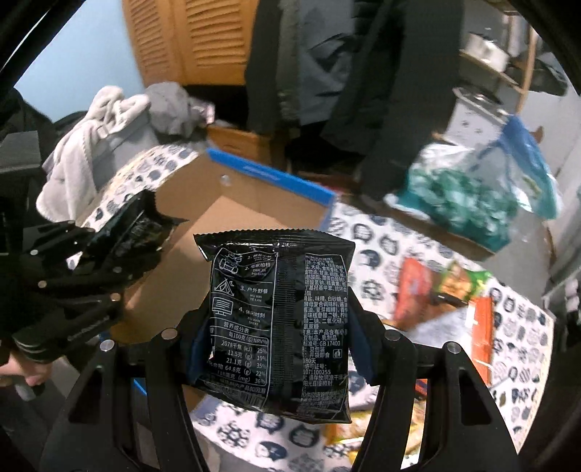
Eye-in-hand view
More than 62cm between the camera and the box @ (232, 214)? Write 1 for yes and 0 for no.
0

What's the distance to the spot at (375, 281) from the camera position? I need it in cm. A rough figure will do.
Approximately 30cm

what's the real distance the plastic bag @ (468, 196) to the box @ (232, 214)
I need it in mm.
Approximately 484mm

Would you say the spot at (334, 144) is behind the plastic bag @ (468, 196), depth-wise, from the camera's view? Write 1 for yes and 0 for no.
1

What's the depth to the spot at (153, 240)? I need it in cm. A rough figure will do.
Approximately 16cm

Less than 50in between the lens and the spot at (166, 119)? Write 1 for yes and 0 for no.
1

